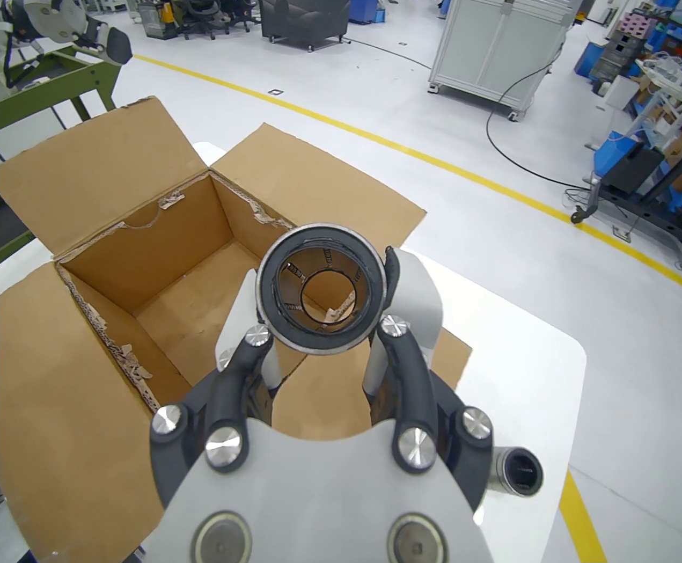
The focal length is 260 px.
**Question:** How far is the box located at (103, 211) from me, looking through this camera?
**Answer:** 0.30 m

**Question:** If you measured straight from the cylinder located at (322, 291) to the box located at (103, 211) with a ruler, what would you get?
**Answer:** 0.30 m

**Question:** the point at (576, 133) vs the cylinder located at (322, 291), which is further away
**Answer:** The point at (576, 133)

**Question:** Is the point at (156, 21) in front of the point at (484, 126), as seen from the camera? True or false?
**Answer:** False

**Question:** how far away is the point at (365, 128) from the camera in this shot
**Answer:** 1.99 m

